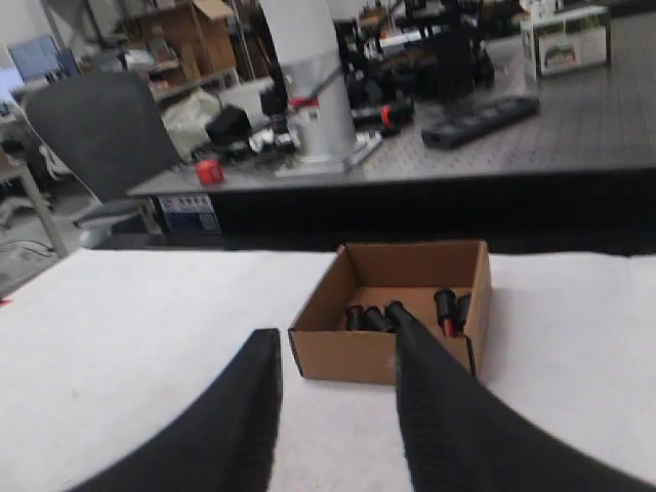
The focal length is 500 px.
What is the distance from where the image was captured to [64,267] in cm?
80.3

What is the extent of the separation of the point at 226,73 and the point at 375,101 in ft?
8.471

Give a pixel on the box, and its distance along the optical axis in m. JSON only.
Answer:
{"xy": [343, 360], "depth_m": 0.395}

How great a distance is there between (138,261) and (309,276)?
305 millimetres

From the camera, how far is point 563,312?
1.430 ft

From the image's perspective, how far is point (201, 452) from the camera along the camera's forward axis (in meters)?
0.071

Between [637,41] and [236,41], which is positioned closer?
[637,41]

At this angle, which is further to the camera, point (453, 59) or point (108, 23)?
point (108, 23)

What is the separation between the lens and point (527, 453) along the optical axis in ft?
0.226

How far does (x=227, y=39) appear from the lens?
10.943ft

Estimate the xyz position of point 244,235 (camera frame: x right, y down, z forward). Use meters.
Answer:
(-0.142, 0.018, 0.816)

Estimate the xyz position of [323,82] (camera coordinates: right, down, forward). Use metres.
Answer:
(-0.013, -0.207, 0.738)

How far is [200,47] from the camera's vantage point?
319.8 cm

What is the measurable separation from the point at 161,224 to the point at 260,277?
379 millimetres

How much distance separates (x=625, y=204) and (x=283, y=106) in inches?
28.18

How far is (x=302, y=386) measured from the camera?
1.330ft

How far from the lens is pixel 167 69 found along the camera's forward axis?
10.666ft
